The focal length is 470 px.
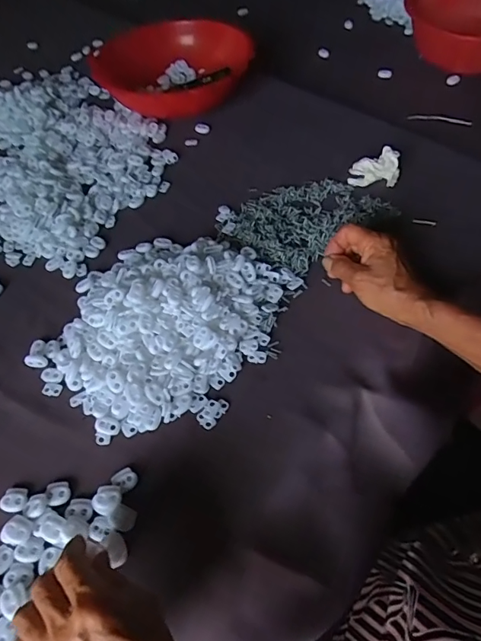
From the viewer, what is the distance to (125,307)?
1.545 ft

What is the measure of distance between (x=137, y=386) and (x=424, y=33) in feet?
2.308

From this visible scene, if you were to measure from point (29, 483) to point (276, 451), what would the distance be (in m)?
0.216

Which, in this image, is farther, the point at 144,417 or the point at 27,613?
the point at 144,417

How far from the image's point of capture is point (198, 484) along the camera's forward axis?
395mm

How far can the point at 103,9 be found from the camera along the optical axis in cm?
100.8

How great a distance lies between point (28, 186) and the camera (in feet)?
2.049

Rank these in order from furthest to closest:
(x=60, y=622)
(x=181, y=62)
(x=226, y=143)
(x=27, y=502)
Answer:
1. (x=181, y=62)
2. (x=226, y=143)
3. (x=27, y=502)
4. (x=60, y=622)

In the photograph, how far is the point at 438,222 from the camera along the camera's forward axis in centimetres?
56.1

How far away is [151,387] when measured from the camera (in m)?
0.435

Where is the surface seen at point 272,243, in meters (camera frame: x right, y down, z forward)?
(0.036, -0.089, 0.544)

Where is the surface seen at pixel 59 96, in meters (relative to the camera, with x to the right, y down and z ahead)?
(-0.298, -0.370, 0.777)

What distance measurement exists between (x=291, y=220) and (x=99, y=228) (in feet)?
0.786

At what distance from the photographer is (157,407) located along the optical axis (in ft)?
1.410

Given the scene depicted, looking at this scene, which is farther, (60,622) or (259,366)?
(259,366)

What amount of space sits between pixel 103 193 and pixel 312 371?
14.59 inches

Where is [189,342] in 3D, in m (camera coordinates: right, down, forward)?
(-0.050, 0.022, 0.458)

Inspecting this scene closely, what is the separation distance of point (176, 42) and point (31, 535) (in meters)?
0.748

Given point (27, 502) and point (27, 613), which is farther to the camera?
point (27, 502)

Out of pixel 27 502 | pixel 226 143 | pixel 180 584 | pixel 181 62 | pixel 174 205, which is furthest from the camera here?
pixel 181 62

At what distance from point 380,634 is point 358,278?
0.292 metres

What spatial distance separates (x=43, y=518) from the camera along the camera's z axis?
0.381m

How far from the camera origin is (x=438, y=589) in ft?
0.922
